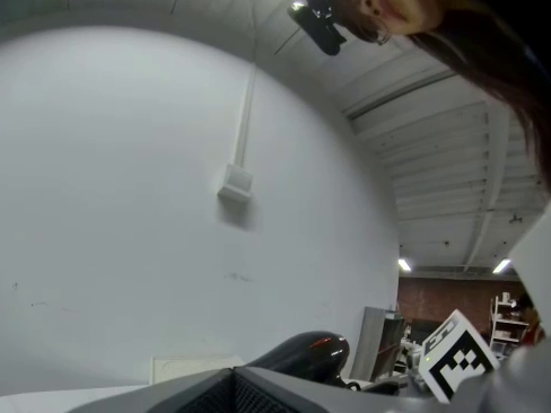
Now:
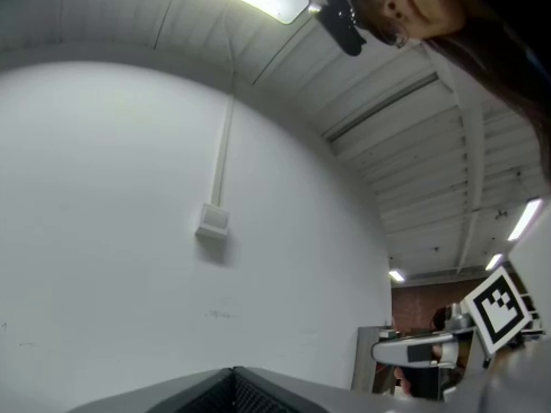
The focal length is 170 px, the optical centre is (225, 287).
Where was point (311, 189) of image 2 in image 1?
[330, 163]
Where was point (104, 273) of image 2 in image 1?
[124, 229]
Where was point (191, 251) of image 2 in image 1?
[213, 211]
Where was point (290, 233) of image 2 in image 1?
[309, 203]
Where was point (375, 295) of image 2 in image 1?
[384, 277]
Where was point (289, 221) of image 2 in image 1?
[308, 192]
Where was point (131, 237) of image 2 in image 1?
[153, 194]
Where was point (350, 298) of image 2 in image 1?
[360, 276]
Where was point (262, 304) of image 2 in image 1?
[279, 270]
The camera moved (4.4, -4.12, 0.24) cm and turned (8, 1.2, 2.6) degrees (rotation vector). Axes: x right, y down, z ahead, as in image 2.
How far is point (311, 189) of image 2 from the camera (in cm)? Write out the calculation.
In image 1: (330, 163)
Lens distortion: too large to triangulate
Depth ≈ 76.9 cm
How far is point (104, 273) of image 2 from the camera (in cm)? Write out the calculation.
In image 1: (124, 229)
Lens distortion: too large to triangulate
Depth ≈ 35.6 cm
